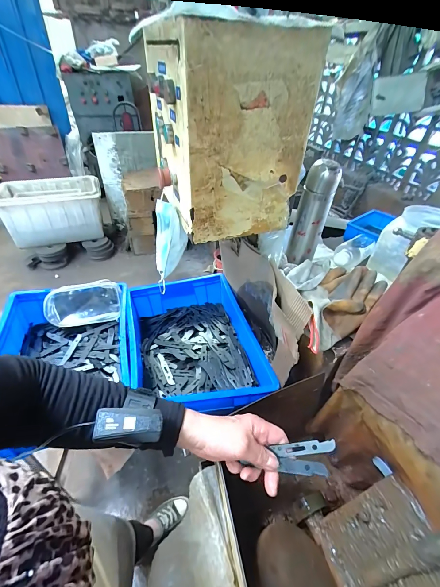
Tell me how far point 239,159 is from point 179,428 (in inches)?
15.46

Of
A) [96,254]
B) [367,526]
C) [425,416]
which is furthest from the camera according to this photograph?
[96,254]

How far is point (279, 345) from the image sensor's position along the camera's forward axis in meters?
0.579

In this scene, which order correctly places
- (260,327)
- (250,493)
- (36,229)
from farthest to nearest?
(36,229) → (260,327) → (250,493)

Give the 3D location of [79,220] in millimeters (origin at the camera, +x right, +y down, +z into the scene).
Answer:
(-1002, -519, 1958)

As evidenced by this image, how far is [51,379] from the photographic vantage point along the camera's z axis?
0.312 m

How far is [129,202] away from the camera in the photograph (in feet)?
6.557

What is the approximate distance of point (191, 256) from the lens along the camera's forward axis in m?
2.205

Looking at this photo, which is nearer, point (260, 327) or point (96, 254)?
point (260, 327)

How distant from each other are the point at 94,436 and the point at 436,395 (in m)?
0.392

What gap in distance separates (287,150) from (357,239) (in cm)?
44.7

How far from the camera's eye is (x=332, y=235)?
2.867ft

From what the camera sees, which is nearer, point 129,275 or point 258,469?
point 258,469

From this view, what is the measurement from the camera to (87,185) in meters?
1.934

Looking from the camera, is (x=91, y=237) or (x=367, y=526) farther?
(x=91, y=237)

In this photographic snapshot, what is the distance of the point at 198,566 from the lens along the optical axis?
41.7cm

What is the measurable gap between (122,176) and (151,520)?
2113 mm

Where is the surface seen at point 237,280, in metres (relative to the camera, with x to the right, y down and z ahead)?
(0.051, -0.036, 0.777)

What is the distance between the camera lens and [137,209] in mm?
2012

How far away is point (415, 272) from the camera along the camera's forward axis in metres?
0.398

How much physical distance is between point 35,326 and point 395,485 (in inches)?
35.77

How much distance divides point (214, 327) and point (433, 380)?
0.536 meters

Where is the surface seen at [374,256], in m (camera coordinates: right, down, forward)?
(0.375, -0.090, 0.668)
